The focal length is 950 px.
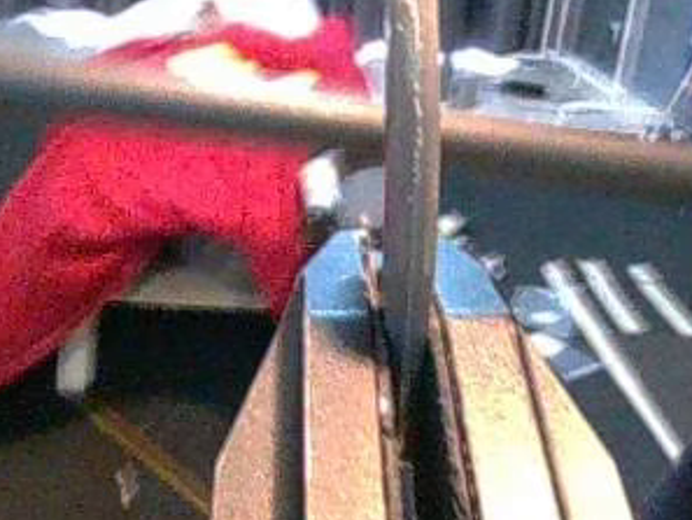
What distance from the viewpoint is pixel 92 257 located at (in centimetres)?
123.3

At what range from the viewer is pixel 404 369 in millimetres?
82

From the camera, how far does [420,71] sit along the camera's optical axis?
7.5 cm

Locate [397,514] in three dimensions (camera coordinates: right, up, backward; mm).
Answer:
(4, -18, -71)

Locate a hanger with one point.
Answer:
(406,50)

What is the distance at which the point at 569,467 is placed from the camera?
76 mm

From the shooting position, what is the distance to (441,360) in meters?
0.081

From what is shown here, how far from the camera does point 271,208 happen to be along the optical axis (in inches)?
49.57

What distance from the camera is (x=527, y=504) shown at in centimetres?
7.3

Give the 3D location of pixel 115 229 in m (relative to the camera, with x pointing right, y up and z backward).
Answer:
(-0.300, 0.040, -1.226)

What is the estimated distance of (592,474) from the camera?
0.250 ft
